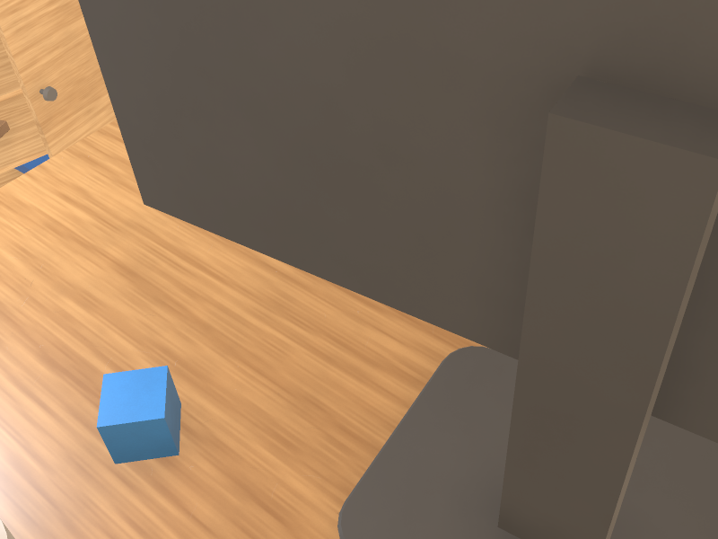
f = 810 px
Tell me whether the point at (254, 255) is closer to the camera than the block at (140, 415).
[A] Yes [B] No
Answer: [B]
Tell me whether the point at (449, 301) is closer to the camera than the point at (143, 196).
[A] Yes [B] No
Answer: [A]
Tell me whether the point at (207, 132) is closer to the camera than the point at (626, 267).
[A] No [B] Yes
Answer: [A]
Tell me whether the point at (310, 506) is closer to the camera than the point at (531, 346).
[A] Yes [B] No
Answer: [B]
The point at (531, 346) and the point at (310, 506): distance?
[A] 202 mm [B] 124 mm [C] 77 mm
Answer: [A]
